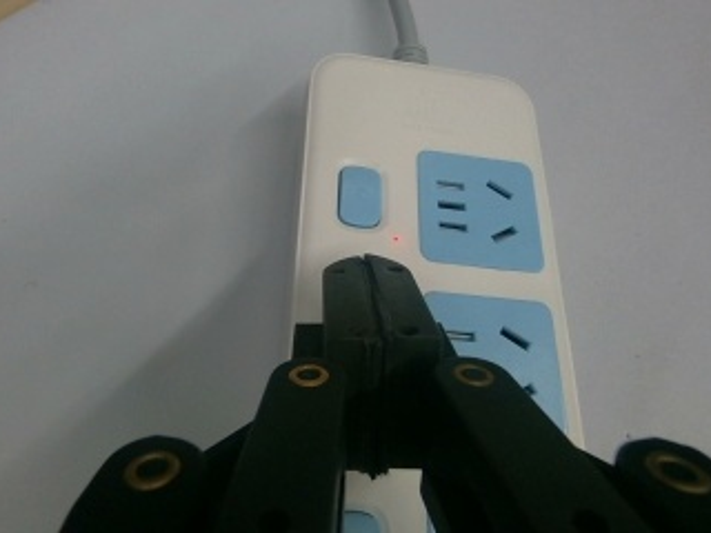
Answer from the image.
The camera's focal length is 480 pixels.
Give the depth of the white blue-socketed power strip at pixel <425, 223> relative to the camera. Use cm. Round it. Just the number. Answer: 13
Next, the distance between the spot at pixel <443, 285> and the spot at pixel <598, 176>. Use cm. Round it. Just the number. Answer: 10
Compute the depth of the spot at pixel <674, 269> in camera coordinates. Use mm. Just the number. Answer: 178
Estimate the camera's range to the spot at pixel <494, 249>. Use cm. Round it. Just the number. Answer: 13
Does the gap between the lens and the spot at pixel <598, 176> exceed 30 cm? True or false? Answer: False.
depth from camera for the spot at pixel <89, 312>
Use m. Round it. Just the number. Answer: 0.13
